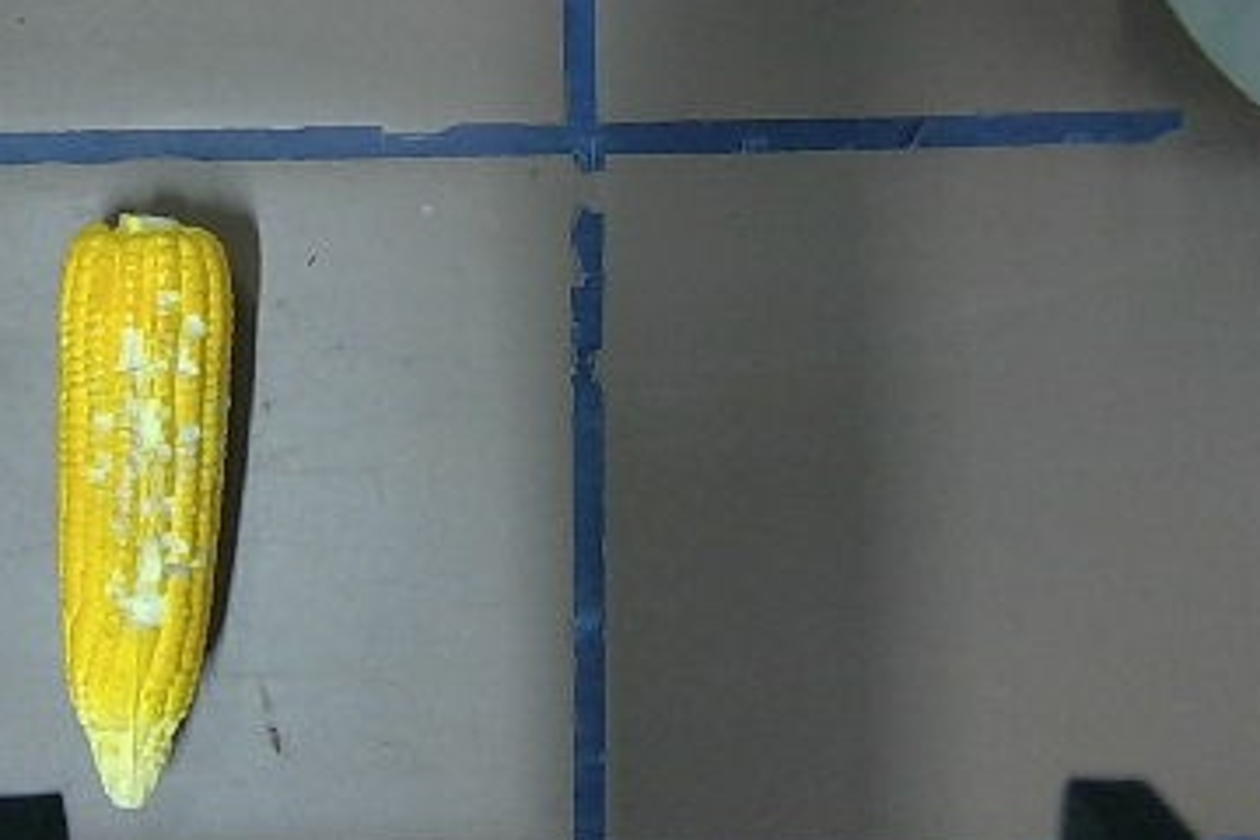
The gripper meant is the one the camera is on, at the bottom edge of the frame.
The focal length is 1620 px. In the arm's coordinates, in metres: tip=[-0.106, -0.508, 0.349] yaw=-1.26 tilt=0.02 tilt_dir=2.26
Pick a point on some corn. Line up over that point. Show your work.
Corn: at (148, 281)
Spot straight below the gripper: (484, 299)
Gap right in the picture ≈ -0.099 m
Gap up in the picture ≈ 0.013 m
Picture right, in the arm's axes = (cos(yaw), sin(yaw)) = (cos(-1.26), sin(-1.26)) = (0.306, -0.952)
Picture up, in the arm's axes = (-sin(yaw), cos(yaw)) = (0.952, 0.306)
Move = gap right × picture right + gap up × picture up = -0.099 × (0.306, -0.952) + 0.013 × (0.952, 0.306) = (-0.018, 0.098) m
New position = tip + move = (-0.106, -0.508) + (-0.018, 0.098) = (-0.124, -0.410) m
Distance to move = √((-0.018)² + 0.098²) = 0.100 m
Lined up before the move (within 0.02 m)? 0.100 ≥ 0.02, so no
